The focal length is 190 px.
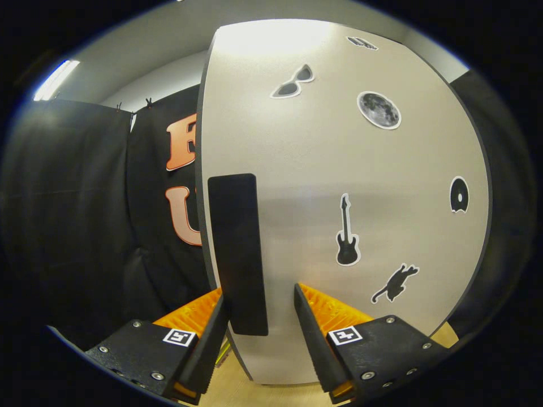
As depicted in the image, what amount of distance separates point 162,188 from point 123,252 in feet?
1.492

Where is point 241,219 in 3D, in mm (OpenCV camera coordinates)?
(-18, 11, 111)

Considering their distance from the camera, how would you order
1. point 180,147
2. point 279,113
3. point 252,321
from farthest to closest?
point 180,147, point 279,113, point 252,321

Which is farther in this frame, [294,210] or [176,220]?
[176,220]

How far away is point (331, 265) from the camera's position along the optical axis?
5.29 inches

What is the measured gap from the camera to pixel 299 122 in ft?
0.444

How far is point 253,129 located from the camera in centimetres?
13.9

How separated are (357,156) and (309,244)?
0.087 m

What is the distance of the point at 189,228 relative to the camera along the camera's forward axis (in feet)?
2.517

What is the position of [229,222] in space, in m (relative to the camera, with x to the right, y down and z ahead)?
(-0.025, 0.013, 0.111)

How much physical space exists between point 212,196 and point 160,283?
103.3 cm

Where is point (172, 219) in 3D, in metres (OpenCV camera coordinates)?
(-0.463, 0.083, 0.777)

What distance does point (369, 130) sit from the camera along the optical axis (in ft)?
0.423

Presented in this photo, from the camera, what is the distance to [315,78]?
0.434 ft

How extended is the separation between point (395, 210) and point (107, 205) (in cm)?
107.7

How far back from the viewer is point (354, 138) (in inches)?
5.15

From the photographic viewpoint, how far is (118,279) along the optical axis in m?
0.638

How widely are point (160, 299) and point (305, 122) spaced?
1171 mm

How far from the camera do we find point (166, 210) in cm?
77.7

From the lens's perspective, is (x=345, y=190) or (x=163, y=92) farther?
(x=163, y=92)

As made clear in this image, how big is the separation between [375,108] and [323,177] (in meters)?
0.095

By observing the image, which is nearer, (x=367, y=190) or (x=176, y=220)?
(x=367, y=190)

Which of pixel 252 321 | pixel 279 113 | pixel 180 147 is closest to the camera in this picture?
pixel 252 321
